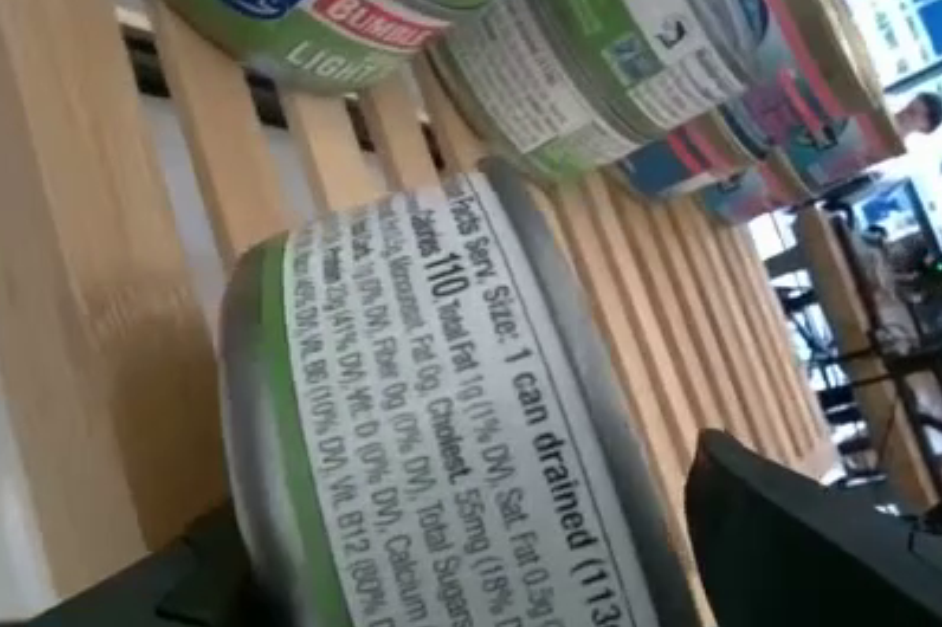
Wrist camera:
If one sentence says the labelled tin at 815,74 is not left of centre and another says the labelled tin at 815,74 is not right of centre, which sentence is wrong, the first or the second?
The second
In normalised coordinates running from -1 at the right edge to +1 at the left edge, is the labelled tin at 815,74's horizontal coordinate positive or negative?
Negative
